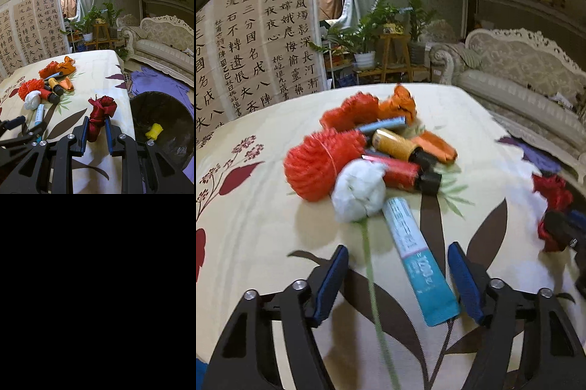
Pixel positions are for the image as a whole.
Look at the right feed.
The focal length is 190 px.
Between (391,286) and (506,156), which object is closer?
(391,286)

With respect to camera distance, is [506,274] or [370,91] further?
[370,91]

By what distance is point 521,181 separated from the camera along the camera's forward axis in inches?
6.55

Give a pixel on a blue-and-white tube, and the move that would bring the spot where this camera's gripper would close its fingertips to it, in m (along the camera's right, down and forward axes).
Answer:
(419, 264), offset (0.014, 0.005, -0.018)

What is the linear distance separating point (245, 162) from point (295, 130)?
0.09 meters

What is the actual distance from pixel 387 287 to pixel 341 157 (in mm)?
105

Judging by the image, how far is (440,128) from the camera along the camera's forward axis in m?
0.23

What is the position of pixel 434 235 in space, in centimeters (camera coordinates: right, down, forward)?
(3.3, 3.0, 13.3)

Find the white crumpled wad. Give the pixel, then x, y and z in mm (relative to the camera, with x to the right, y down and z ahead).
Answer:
(359, 190), at (-21, -3, 123)

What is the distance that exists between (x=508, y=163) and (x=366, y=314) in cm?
21.1

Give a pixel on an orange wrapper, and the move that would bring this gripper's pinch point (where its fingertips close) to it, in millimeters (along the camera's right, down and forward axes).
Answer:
[401, 105], offset (8, -149, 78)

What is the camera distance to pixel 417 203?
15.3 centimetres

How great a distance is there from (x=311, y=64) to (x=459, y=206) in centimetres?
119.4

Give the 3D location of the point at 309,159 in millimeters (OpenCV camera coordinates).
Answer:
(-63, -27, 131)

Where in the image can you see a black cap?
(430, 183)

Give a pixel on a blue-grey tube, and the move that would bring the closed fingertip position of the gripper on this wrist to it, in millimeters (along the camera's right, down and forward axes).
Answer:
(383, 125), offset (-13, -118, 68)

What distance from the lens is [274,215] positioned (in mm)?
147

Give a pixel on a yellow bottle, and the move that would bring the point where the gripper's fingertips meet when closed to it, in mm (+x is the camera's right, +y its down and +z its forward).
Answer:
(395, 144), offset (0, -89, 47)

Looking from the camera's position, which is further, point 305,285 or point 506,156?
point 506,156

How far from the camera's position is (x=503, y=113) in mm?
1239

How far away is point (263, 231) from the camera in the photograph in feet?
0.45

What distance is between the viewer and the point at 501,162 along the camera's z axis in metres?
0.19

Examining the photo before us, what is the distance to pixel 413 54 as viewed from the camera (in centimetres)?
109.4
